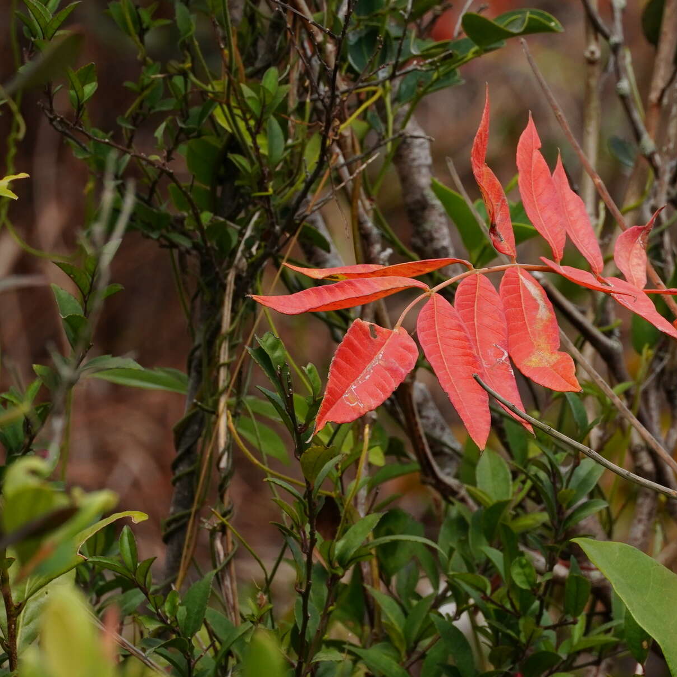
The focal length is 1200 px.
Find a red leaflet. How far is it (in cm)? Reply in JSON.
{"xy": [380, 270], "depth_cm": 39.8}
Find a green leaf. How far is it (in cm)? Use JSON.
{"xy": [507, 26], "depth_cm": 51.0}
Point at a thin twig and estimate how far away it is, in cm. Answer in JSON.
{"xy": [654, 486], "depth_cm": 37.1}
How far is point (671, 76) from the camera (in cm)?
61.6
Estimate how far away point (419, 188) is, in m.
0.568
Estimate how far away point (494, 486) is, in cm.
48.7
